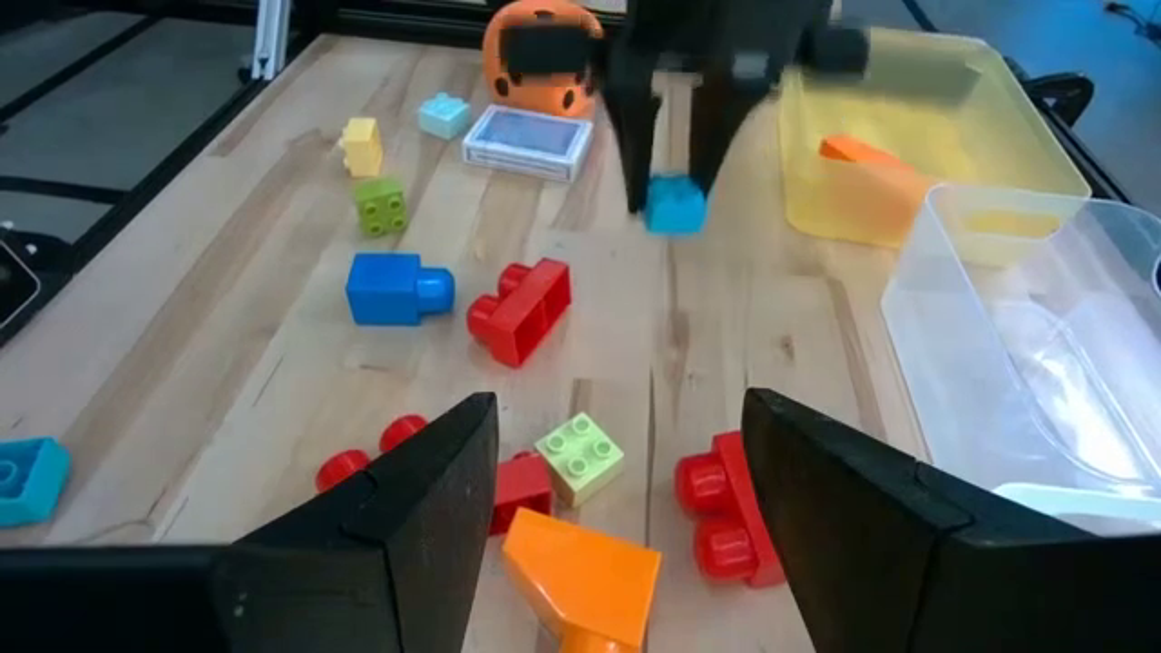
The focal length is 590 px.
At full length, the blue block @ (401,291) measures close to 2 inches.
